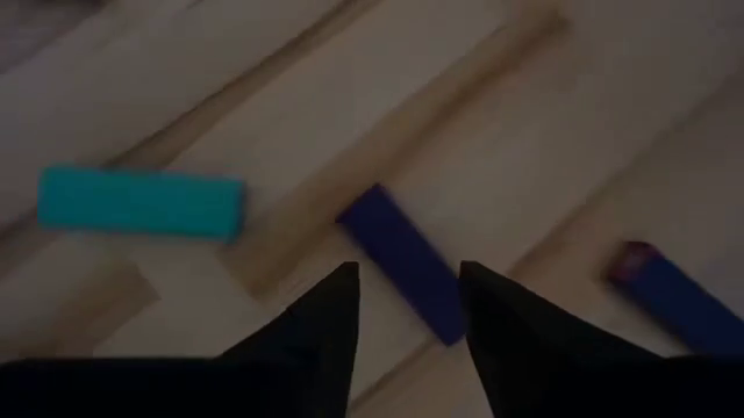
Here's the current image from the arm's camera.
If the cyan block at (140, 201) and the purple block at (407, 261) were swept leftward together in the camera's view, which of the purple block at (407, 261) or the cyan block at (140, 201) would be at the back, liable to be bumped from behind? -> the purple block
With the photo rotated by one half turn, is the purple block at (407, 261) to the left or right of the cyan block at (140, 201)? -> left
